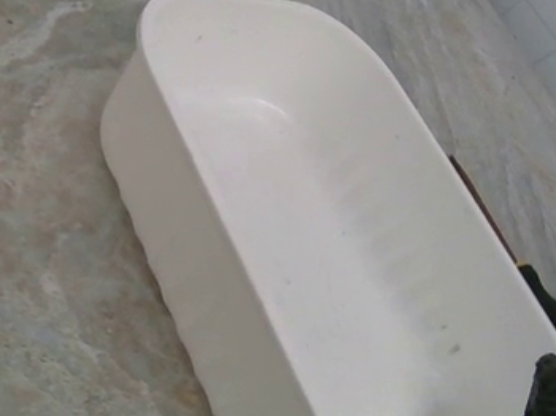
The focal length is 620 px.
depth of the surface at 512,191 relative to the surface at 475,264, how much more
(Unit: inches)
8.2 inches
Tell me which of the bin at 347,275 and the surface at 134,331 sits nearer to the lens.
The surface at 134,331
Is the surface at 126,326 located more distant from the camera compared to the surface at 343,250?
No
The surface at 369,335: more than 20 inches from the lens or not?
No
